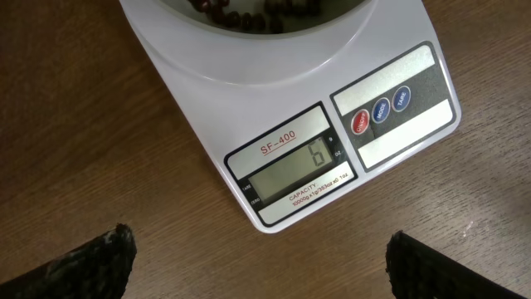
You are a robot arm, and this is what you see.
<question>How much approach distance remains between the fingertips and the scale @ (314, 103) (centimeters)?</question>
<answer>8.5cm</answer>
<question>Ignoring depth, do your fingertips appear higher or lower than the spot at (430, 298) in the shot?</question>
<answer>Higher</answer>
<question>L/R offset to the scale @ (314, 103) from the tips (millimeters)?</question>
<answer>Right: 29mm</answer>
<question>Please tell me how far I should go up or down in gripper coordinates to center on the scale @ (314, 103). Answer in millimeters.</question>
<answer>Up: 27mm</answer>
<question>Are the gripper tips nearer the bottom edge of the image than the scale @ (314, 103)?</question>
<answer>Yes</answer>
